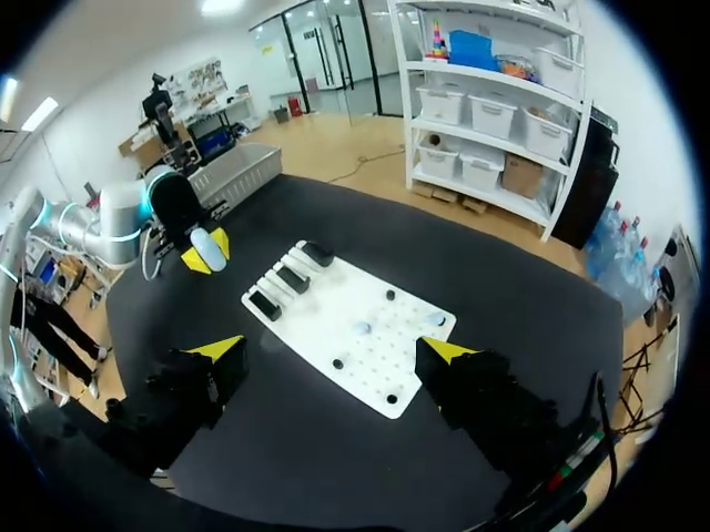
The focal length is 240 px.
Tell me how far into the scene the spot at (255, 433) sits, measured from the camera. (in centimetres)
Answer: 22.8 cm
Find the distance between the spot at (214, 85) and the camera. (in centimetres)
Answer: 273.1 cm
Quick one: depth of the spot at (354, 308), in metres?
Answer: 0.324 m
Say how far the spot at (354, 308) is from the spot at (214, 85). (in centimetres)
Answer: 440.8 cm
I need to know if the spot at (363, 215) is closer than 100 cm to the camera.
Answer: yes
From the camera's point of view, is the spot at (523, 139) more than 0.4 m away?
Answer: yes
